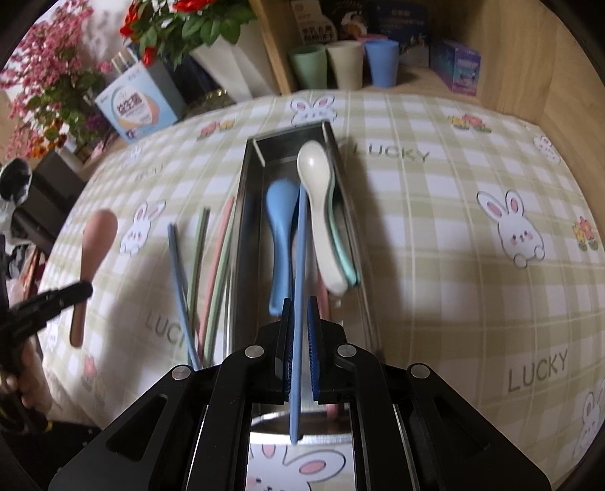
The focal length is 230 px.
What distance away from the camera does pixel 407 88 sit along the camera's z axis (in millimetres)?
361

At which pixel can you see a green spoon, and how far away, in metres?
(342, 250), 0.171 metres

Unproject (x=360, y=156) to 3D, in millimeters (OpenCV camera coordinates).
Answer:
(72, -110, 248)

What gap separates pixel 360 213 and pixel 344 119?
0.580 feet

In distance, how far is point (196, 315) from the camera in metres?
0.198

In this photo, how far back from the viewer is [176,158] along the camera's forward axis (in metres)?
0.354

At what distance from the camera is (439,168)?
21.7 centimetres

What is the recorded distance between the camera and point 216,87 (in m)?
0.581

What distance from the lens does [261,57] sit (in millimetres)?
324

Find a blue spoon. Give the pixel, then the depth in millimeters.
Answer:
(280, 226), 207 millimeters

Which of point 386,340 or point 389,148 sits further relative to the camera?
point 389,148

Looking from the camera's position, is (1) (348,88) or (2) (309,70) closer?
(2) (309,70)

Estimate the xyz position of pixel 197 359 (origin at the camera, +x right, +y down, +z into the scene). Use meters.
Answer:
(-0.087, 0.094, 0.173)

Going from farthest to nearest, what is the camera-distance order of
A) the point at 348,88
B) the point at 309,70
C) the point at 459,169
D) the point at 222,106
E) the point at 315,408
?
the point at 222,106 > the point at 348,88 > the point at 309,70 > the point at 459,169 > the point at 315,408

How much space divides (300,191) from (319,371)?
18.1 cm

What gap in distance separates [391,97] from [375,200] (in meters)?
0.248

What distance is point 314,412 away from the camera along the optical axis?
0.134 m

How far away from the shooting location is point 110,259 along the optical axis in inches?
10.76

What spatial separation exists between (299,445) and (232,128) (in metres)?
0.435
